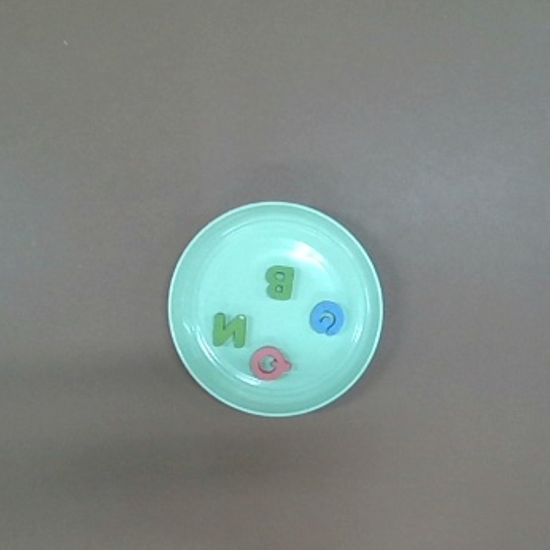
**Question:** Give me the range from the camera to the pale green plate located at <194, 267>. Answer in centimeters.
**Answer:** About 57.6 centimeters from the camera.

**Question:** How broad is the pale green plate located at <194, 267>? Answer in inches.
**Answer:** About 7.8 inches across.

